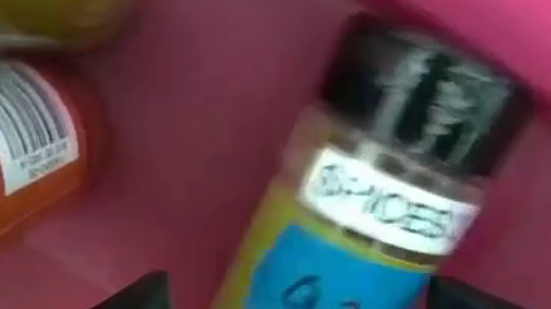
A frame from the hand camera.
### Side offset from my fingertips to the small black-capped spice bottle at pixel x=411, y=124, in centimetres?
Right by 1.8 centimetres.

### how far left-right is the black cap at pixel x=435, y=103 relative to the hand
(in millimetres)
Right by 22 millimetres.

